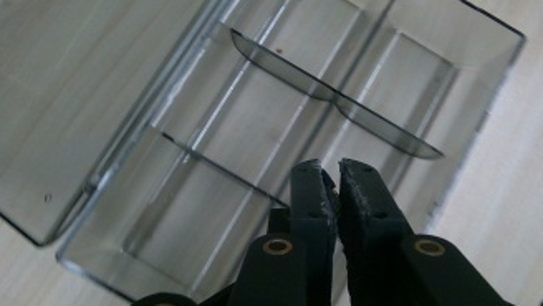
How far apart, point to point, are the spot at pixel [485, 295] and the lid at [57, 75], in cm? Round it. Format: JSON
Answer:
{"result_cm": 22}
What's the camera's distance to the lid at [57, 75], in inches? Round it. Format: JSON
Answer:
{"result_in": 8}
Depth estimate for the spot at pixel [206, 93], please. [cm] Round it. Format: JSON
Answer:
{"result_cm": 20}
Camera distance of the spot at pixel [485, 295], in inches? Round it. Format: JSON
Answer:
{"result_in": 2}
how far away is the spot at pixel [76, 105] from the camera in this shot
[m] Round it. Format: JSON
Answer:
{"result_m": 0.20}
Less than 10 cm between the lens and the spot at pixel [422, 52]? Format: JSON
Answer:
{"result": false}
